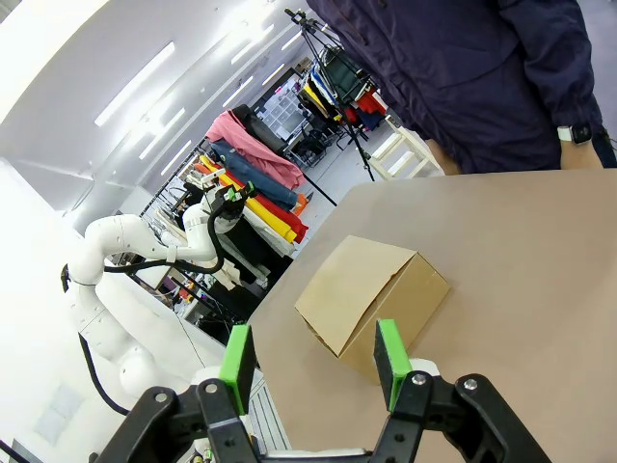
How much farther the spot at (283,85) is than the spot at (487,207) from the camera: 20.1 ft.
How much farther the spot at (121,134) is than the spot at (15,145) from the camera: 6.1 ft.
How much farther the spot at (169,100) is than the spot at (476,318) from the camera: 12.3 ft.
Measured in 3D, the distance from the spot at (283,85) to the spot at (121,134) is 13.0 ft.
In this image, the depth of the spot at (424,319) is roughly 1.6 ft.
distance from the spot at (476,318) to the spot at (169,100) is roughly 15.4 ft
